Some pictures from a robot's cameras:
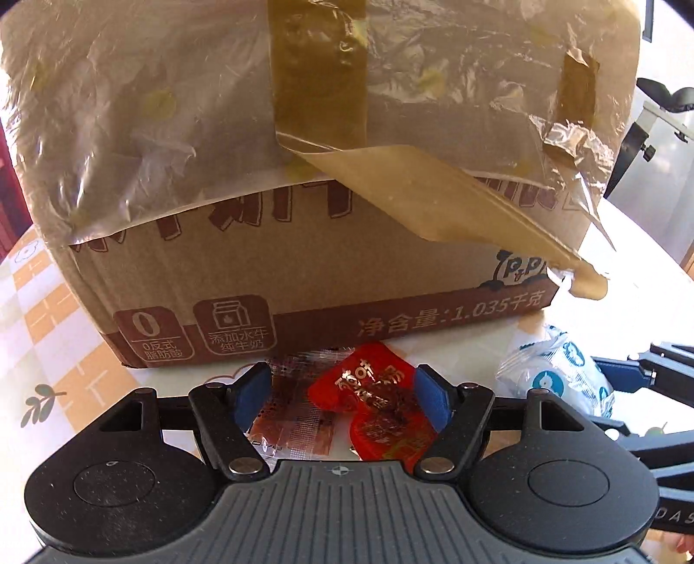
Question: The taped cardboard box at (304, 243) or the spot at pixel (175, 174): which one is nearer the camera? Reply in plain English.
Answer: The spot at pixel (175, 174) is nearer the lens.

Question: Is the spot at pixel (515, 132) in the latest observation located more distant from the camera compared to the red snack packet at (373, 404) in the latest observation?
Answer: no

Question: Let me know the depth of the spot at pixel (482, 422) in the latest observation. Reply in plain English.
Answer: Maybe 7.6 cm.

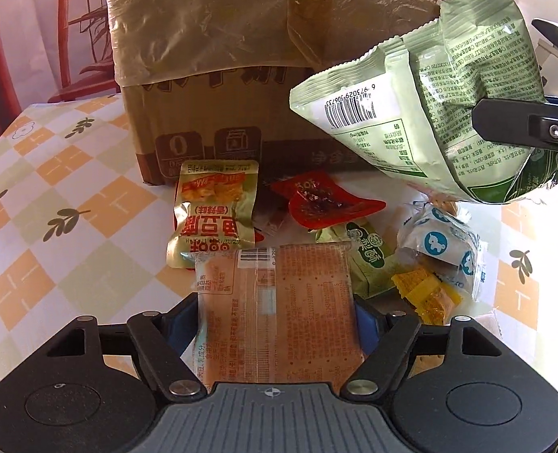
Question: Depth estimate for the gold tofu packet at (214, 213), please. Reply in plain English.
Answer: Looks like 19.1 cm.

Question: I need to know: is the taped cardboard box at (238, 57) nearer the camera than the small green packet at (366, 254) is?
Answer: yes

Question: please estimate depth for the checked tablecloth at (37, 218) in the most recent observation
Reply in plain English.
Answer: It's 20.7 cm away.

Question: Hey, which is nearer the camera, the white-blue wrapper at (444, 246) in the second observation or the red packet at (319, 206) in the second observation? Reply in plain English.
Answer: The white-blue wrapper is in front.

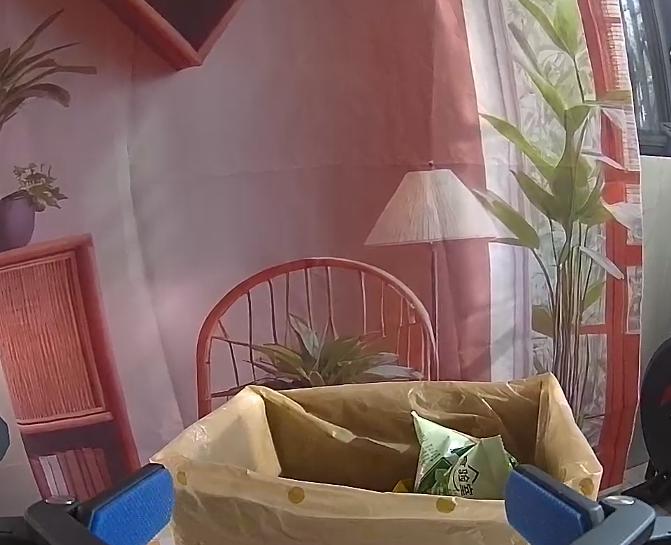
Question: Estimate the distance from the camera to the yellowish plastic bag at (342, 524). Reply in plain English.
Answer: 28.7 cm, roughly.

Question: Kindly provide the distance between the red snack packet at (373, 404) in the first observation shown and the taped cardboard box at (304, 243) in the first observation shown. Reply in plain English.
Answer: That's roughly 7.9 cm.

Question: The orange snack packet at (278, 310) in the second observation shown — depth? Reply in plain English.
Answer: Estimated at 12.1 cm.

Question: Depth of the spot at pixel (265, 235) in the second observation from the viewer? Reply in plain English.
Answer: That's 21.5 cm.

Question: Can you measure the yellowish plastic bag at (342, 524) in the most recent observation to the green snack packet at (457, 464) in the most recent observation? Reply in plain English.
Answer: My estimate is 9.2 cm.

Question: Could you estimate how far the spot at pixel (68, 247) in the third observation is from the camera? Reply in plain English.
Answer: 72.7 cm from the camera.

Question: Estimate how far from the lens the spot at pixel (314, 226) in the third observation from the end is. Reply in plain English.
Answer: Estimated at 12.0 cm.

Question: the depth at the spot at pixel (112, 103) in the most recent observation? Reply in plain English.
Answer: About 72.6 cm.

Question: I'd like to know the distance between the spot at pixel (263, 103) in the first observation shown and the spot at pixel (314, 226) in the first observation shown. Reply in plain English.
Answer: My estimate is 5.1 cm.

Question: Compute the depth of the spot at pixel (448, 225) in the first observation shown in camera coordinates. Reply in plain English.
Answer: 7.9 cm.

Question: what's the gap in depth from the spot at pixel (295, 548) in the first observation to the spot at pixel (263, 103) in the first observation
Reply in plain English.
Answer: The gap is 4.3 cm.

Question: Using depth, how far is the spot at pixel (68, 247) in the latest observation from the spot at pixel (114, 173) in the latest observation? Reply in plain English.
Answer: ~13.3 cm

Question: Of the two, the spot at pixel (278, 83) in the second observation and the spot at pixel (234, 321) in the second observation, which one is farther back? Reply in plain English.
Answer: The spot at pixel (278, 83) in the second observation.

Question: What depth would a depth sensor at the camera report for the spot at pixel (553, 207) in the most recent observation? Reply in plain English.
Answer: The spot at pixel (553, 207) in the most recent observation sits about 90.7 cm away.

